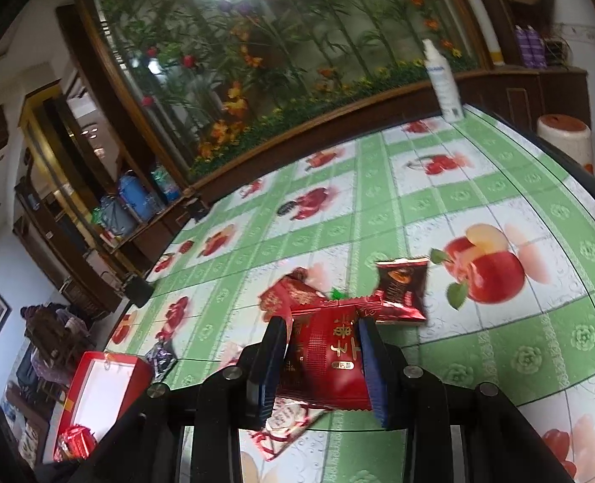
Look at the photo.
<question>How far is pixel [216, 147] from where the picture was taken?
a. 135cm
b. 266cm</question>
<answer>a</answer>
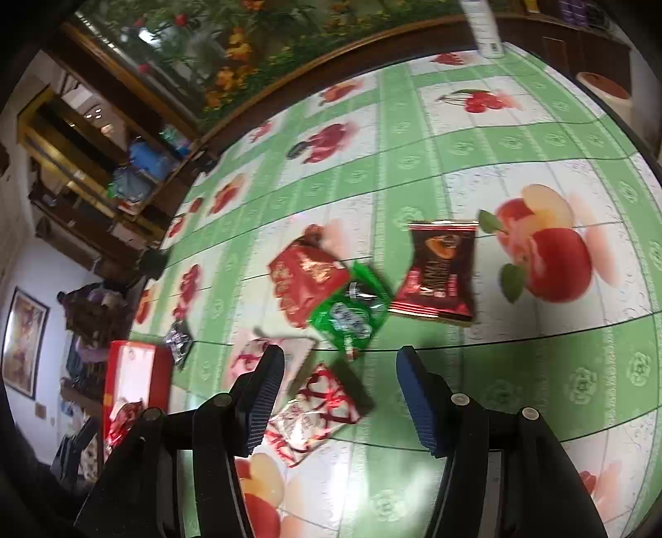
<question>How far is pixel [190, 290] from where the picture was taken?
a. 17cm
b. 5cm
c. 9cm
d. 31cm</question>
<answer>d</answer>
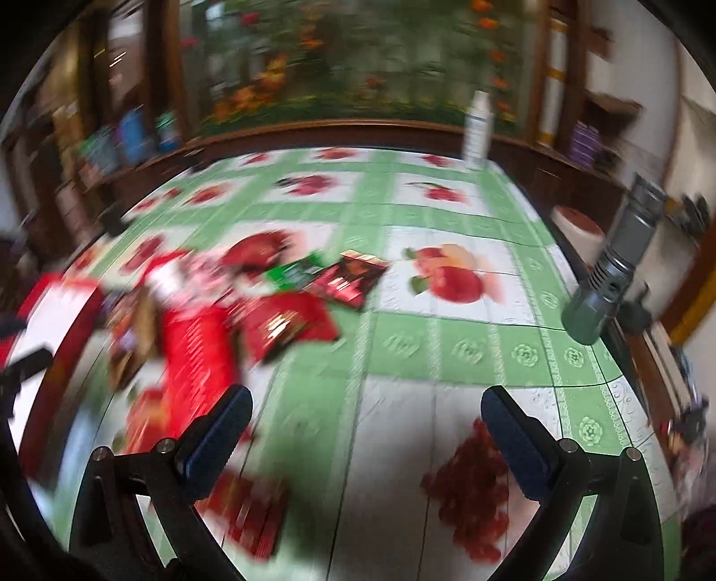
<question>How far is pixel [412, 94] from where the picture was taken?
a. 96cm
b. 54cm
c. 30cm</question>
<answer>a</answer>
